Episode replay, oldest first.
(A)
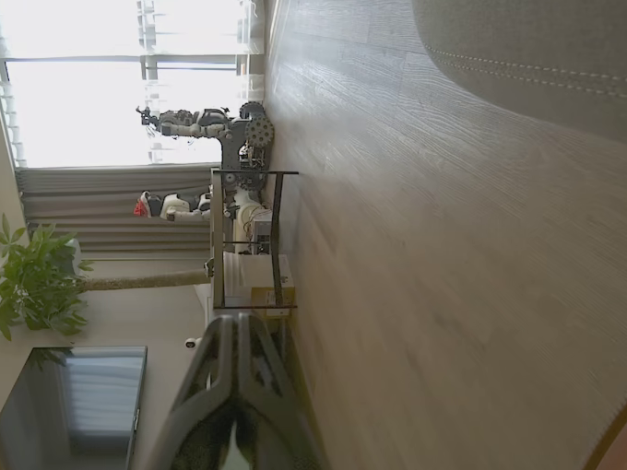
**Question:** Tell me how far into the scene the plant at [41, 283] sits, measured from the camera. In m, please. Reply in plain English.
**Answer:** The camera sees the plant at [41, 283] at a depth of 3.38 meters.

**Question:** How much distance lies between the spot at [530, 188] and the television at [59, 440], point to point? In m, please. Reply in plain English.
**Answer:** The direct distance between the spot at [530, 188] and the television at [59, 440] works out to 2.54 meters.

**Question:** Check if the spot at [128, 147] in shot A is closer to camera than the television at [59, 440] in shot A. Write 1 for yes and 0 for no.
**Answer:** 0

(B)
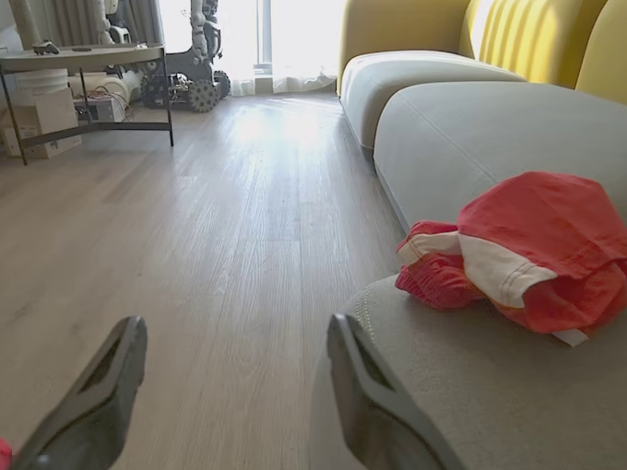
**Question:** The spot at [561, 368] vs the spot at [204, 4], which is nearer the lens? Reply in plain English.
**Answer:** Checking the spot at [561, 368] against the spot at [204, 4], the one with less depth is the spot at [561, 368].

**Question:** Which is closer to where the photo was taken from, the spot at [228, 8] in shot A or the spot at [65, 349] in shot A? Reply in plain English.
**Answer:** Between the spot at [228, 8] in shot A and the spot at [65, 349] in shot A, the one that comes first in depth is the spot at [65, 349] in shot A.

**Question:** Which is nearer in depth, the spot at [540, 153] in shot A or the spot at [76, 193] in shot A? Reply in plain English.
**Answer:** Of the spot at [540, 153] in shot A and the spot at [76, 193] in shot A, the lower depth value goes to the spot at [540, 153] in shot A.

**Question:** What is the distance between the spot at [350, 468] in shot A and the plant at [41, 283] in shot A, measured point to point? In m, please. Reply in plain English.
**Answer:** As the crow flies, the spot at [350, 468] in shot A to the plant at [41, 283] in shot A is 2.89 meters.

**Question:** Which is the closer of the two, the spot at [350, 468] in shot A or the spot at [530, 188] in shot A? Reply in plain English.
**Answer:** Of the spot at [350, 468] in shot A and the spot at [530, 188] in shot A, the one in front from the camera's view is the spot at [530, 188] in shot A.

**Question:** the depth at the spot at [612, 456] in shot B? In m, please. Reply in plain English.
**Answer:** Relative to the camera, the spot at [612, 456] in shot B sits at a depth of 0.29 meters.

